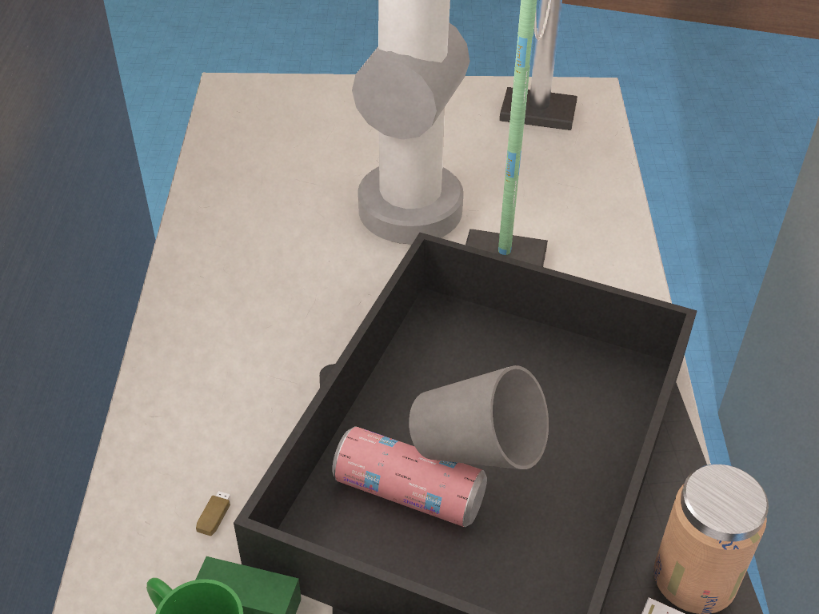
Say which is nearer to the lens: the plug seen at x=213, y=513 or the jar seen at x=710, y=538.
The nearer one is the jar.

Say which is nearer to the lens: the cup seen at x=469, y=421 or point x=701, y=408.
The nearer one is the cup seen at x=469, y=421.

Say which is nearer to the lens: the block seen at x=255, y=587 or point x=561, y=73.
The nearer one is the block seen at x=255, y=587.

